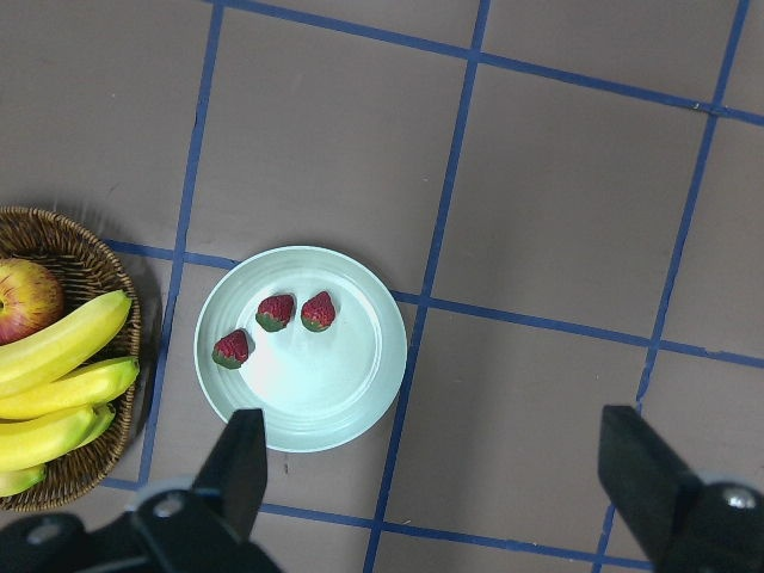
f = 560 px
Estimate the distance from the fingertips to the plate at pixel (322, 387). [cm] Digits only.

40.1

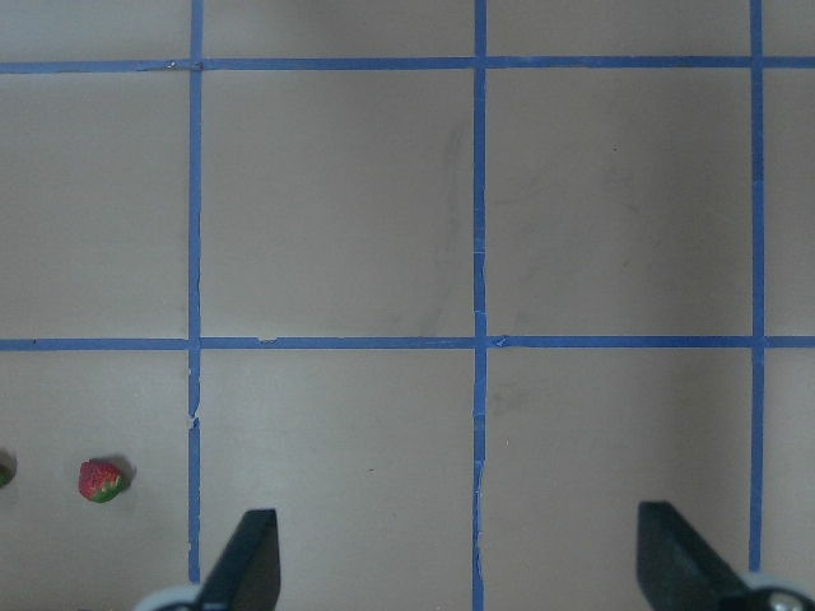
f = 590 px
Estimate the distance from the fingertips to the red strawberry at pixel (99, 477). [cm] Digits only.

42.9

